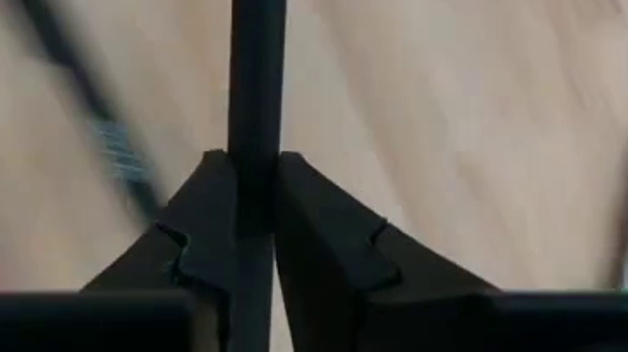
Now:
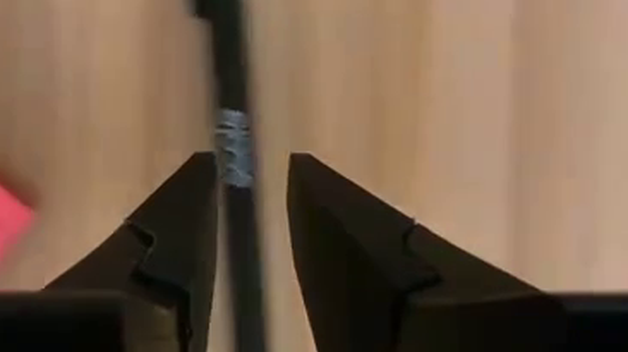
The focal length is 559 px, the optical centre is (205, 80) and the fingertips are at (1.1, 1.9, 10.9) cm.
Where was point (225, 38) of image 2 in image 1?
[82, 76]
